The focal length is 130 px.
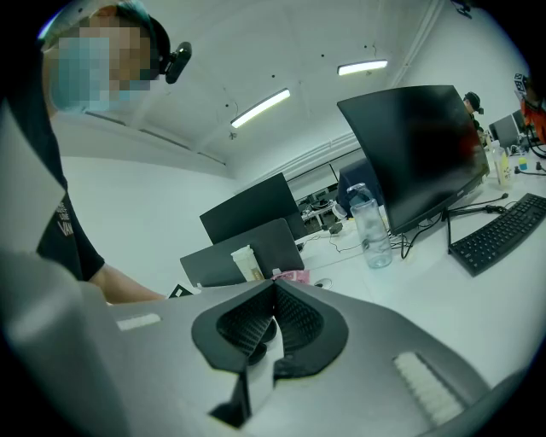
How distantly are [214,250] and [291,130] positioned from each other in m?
3.338

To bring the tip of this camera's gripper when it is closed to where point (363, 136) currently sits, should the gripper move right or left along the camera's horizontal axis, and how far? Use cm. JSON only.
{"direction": "right", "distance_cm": 21.7}

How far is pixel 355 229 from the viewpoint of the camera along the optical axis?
2.321 ft

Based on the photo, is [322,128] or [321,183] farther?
[321,183]

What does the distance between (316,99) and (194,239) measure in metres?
3.862

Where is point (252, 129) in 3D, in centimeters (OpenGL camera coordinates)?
(-56.7, 220.7, -286.5)

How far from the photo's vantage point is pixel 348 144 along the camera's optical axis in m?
2.453

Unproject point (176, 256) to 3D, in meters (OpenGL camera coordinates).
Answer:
(-1.329, -0.535, -1.434)

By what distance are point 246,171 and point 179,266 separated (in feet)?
9.387

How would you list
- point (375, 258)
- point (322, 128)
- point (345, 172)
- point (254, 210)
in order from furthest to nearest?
point (322, 128)
point (345, 172)
point (254, 210)
point (375, 258)

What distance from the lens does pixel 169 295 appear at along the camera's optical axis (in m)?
0.200

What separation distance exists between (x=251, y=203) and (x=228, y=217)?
173mm

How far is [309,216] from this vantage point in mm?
2698

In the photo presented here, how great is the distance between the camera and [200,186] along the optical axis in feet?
7.855

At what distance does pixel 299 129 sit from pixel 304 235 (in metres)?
3.154

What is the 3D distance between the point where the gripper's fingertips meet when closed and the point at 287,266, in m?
0.442

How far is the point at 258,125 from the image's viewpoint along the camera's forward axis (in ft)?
9.153

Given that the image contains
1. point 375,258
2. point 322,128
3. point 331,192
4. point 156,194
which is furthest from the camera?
point 331,192

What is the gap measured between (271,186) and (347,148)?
2.927 meters

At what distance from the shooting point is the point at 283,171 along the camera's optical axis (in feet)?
9.859

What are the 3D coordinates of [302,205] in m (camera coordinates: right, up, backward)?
(0.755, 0.316, -3.535)

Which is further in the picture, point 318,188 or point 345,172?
point 318,188

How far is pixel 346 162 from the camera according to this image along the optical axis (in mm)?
2940

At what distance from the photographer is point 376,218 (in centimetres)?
30.2

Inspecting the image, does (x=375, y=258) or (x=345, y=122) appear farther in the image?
(x=345, y=122)

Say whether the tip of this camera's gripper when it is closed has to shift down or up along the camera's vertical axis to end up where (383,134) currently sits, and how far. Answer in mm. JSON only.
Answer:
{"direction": "up", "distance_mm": 253}

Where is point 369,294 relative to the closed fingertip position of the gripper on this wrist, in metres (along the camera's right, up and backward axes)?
(0.243, -0.141, -0.144)
